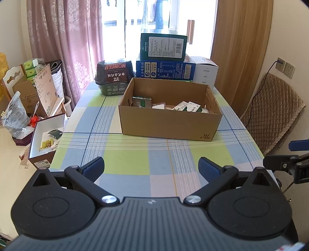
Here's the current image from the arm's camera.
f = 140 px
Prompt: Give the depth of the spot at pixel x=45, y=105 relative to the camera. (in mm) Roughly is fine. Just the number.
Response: 1002

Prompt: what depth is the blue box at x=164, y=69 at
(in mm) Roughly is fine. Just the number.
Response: 631

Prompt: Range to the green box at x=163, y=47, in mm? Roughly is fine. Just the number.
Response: 558

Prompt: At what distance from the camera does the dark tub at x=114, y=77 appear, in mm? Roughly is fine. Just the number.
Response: 633

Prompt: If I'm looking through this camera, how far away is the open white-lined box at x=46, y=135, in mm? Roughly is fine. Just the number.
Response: 812

